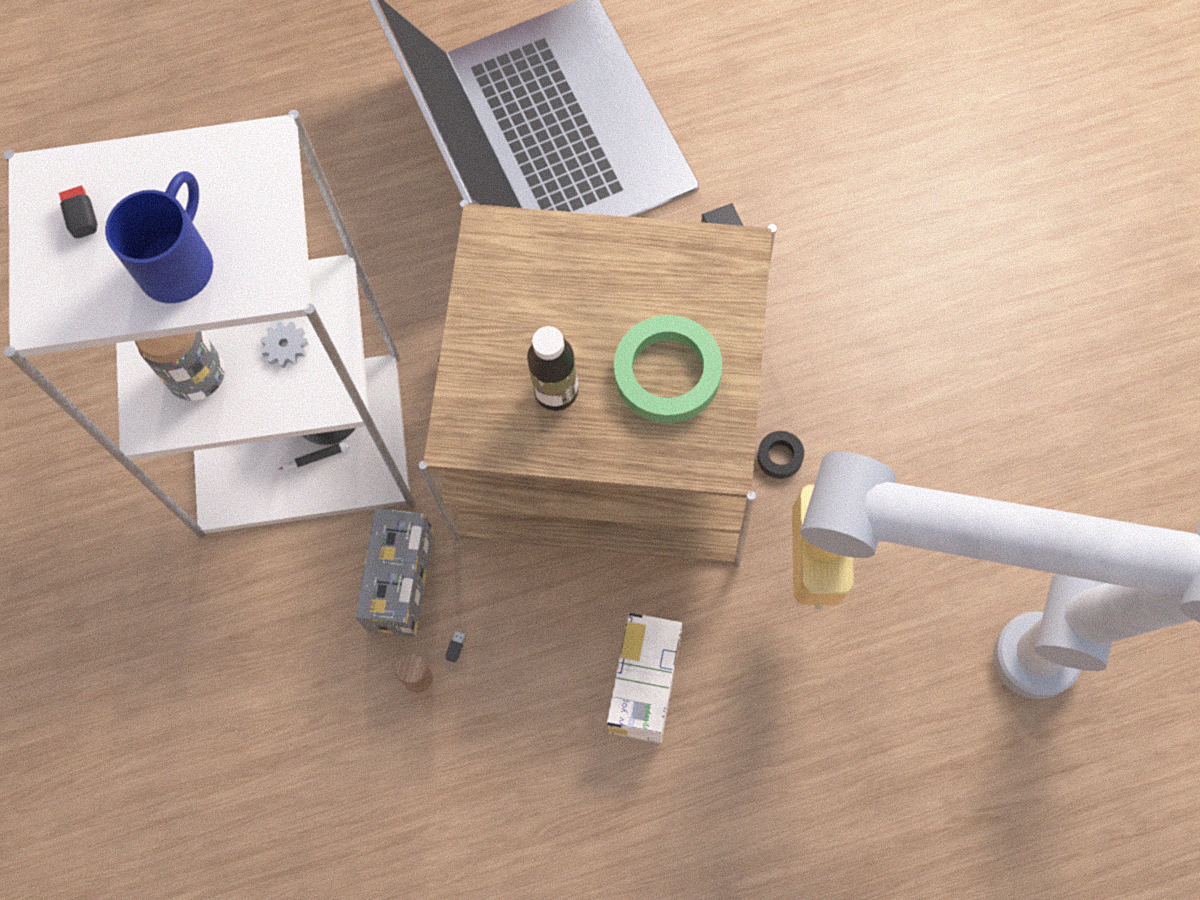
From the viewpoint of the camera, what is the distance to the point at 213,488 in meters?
1.810

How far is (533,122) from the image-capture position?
1.970 meters

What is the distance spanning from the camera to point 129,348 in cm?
157.1

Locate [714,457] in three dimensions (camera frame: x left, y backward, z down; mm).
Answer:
(-120, -1526, 8)

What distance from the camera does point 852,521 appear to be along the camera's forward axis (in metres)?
1.386

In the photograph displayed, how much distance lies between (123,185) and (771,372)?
2.790ft

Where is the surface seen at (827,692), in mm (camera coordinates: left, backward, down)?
(-267, -1714, 285)

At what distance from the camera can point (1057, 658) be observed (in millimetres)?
1543

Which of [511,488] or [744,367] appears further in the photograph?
[511,488]

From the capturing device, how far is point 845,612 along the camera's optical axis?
5.727 feet

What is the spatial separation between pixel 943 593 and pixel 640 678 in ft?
1.275

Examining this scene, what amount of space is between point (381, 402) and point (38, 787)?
60.9 cm

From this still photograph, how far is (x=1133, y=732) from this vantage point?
1.687 metres

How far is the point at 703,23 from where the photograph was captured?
2.029 m

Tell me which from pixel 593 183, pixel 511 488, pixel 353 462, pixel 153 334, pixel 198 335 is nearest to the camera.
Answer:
pixel 153 334

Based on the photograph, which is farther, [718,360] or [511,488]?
[511,488]

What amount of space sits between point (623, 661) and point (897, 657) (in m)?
0.332

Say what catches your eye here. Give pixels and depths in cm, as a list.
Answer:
- cylinder (413,672): 167.5 cm
- jar (184,364): 146.3 cm
